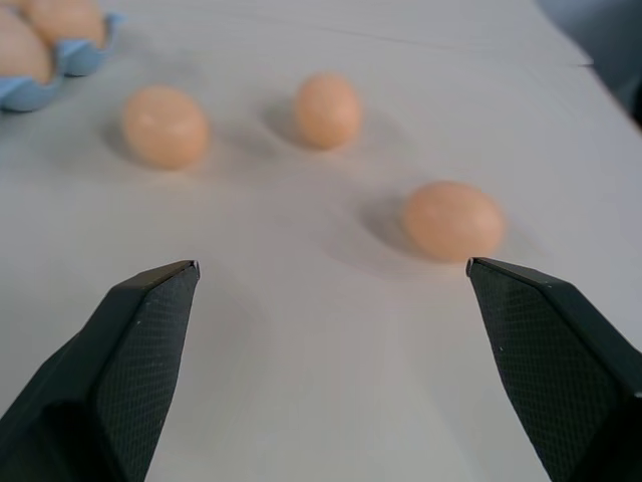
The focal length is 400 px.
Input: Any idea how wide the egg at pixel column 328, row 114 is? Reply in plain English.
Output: Around 41 millimetres, I'd say.
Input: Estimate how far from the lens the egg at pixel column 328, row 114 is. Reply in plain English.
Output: Estimated at 232 millimetres.
